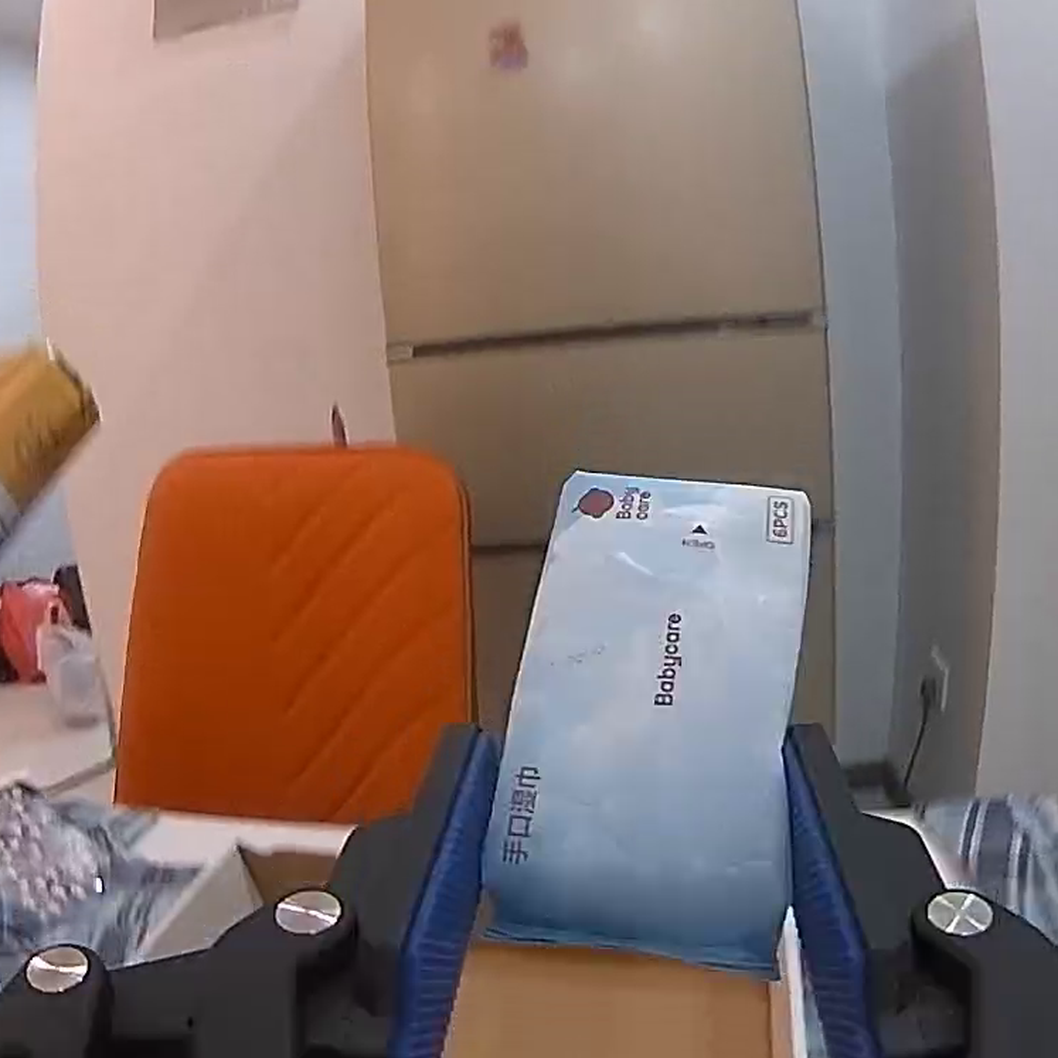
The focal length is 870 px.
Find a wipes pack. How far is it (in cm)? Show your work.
Position in the image: (639, 796)
Endpoints: (513, 696), (781, 732)
Apparent size = √((781 - 513)² + (732 - 696)²) = 270 px
True size ≈ 3.7 cm
Depth = focal length × true size / apparent size = 870 × 3.7 / 270 = 11.9 cm
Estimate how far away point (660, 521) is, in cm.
13.5
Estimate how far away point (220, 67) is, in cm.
137.0
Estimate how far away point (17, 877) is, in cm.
33.6
